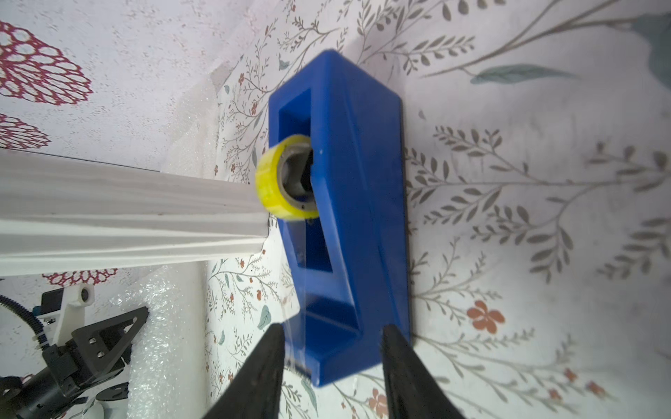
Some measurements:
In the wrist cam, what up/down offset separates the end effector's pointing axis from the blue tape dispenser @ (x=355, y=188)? up 44 millimeters
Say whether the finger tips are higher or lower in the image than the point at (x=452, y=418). higher
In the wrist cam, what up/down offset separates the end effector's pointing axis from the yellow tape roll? up 48 millimeters
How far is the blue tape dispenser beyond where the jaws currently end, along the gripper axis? about 43 millimeters
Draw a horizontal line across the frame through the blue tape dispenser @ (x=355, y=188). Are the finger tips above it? no
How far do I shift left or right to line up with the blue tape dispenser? right 10 millimeters
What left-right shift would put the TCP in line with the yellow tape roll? left 28 millimeters
